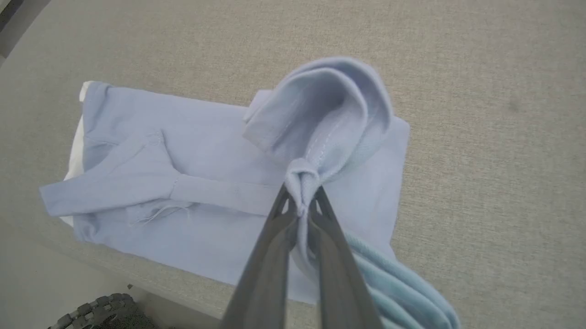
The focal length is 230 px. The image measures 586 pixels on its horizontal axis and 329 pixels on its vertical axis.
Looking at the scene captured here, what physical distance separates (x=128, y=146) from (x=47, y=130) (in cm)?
17.3

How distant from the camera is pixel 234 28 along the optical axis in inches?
10.74

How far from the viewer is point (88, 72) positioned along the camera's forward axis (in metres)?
0.296

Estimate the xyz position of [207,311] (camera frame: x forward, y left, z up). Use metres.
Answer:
(0.207, 0.080, -0.137)

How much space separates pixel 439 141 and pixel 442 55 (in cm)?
9.3

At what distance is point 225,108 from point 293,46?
10.2cm

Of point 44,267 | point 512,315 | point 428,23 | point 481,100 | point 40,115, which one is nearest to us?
point 512,315

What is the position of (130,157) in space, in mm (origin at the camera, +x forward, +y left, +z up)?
(222, 163, 6)

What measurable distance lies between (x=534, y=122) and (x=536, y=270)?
0.120 meters

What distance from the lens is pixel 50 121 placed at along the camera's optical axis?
28.8cm

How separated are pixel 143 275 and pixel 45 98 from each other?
300mm

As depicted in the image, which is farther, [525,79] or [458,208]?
[525,79]

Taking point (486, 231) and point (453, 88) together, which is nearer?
point (486, 231)

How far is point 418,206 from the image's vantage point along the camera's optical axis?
0.182 metres

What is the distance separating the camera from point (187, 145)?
9.00 inches

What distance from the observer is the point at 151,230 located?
22.3cm

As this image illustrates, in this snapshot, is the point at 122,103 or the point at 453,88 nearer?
the point at 453,88

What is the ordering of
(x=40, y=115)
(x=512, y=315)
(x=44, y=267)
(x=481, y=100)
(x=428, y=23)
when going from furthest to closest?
(x=40, y=115) → (x=44, y=267) → (x=428, y=23) → (x=481, y=100) → (x=512, y=315)

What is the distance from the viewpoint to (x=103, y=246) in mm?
239

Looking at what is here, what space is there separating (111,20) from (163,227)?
1.089 ft

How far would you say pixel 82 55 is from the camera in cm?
31.1

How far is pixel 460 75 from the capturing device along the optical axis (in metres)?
0.208

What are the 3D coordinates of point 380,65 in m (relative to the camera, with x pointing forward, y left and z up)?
(0.223, -0.086, 0.098)
